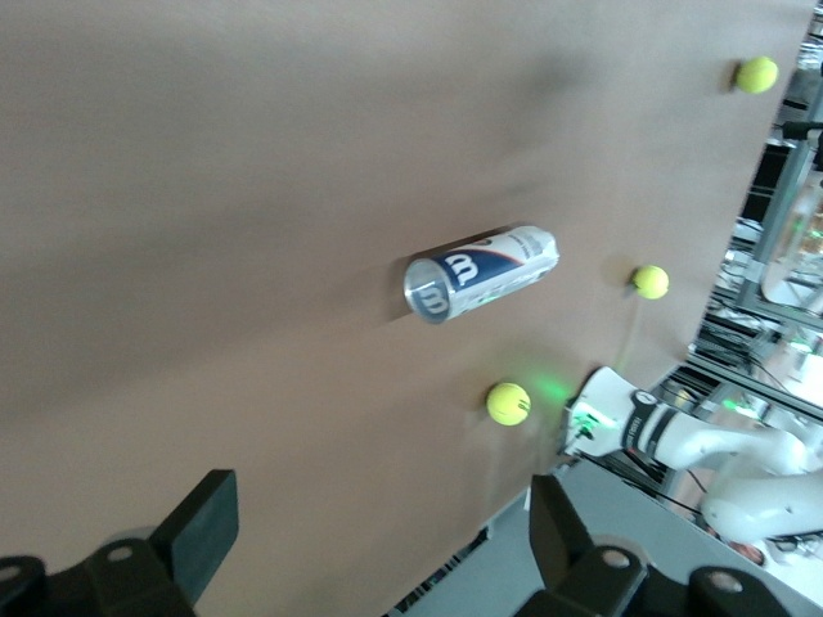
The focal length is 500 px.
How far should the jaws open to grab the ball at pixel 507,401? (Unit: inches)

2.7 in

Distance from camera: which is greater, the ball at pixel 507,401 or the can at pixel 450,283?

The more distant is the ball.

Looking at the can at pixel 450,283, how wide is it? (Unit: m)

Best guess: 0.069 m.

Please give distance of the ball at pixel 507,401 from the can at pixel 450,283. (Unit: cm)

About 32.4 cm, straight-line.

